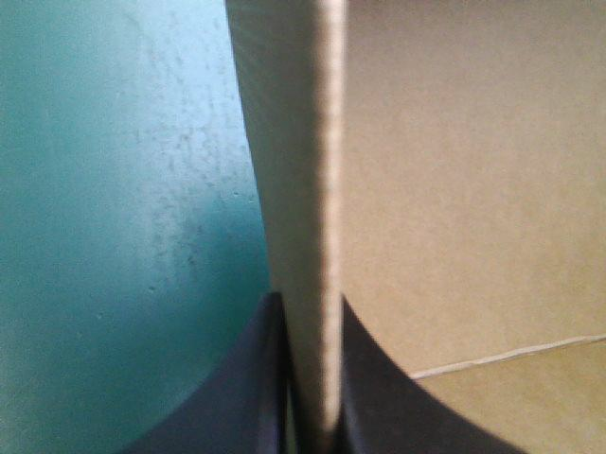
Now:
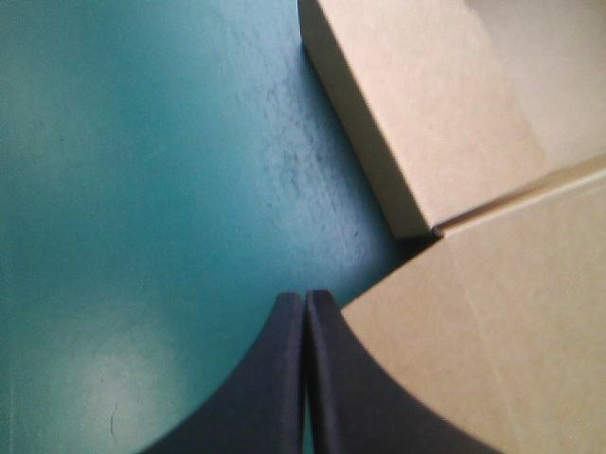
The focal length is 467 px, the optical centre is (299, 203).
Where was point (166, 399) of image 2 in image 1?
out of view
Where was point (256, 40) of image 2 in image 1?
[176, 73]
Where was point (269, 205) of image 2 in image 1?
[149, 287]
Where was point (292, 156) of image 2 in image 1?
[193, 228]
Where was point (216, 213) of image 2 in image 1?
[72, 287]
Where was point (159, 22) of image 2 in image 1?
[50, 17]
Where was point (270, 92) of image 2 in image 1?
[181, 141]
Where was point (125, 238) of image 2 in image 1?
out of view
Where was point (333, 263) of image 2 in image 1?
hidden
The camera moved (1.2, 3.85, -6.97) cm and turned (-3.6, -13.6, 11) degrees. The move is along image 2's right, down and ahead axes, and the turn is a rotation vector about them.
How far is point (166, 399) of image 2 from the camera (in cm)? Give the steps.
Same point in image 1: out of view, so can't triangulate
Estimated depth: about 33.4 cm
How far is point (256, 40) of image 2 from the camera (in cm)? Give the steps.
Same point in image 1: (176, 73)
Lens distortion: small
With the camera's turn undone = (176, 73) rotated by (3.6, 13.6, -11) degrees = (263, 62)
Parallax in y = 62 - 40 = 22 px
Pixels from centre = 62 - 203 = -141 px
Depth = (focal length * move down - pixels from centre * move ahead) / parallax = (467 * 3.85 - (-141) * (-6.97)) / 22 = (1797.95 - 982.77) / 22 = 815.18 / 22 = 37.1 cm
